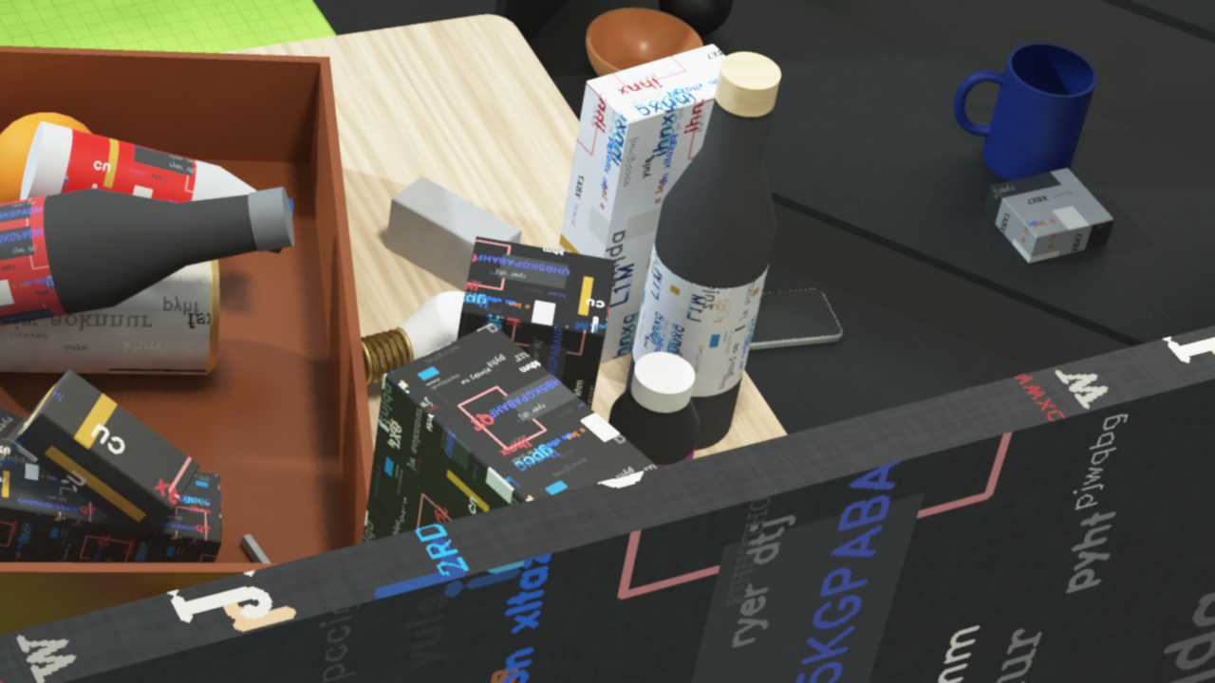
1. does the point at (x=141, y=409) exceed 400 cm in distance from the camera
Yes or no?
no
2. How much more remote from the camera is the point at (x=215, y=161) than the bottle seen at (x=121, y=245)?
25 cm
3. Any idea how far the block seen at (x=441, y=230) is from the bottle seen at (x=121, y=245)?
24 cm
